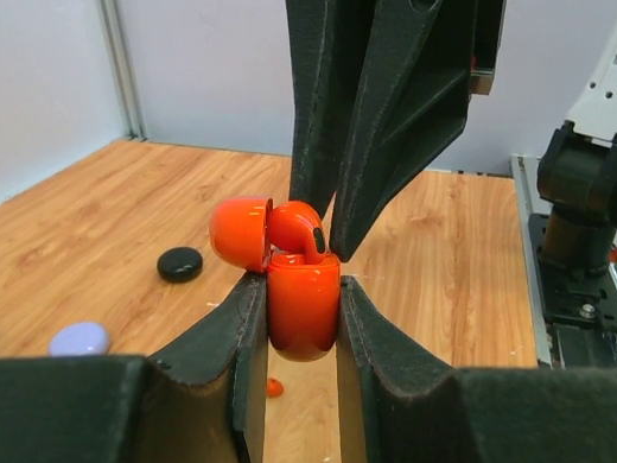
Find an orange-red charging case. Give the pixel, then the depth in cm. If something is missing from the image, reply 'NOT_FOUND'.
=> 301,303, 12 centimetres
